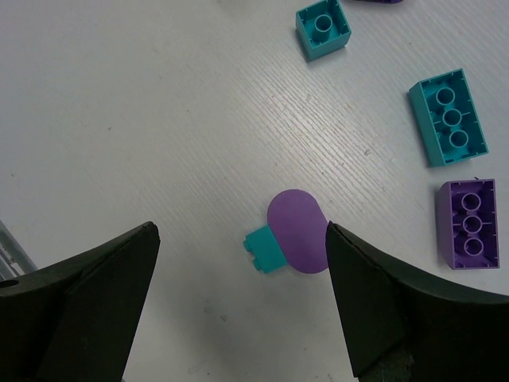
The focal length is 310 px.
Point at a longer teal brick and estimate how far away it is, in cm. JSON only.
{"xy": [448, 117], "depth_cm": 22.8}
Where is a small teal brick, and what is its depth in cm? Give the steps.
Pixel: (265, 249)
Opposite edges: (254, 230), (274, 271)
Size in pixels = √((274 - 254)² + (271 - 230)²) = 46 px
Actual size ≈ 3.3 cm
Distance = focal length × actual size / size in pixels = 310 × 3.3 / 46 = 22.2 cm
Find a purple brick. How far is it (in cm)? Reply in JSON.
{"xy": [469, 224], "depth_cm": 22.5}
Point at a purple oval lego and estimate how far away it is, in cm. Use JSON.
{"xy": [297, 231], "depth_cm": 22.2}
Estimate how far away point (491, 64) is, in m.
0.238
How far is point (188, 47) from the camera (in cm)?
26.3
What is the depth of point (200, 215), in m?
0.263
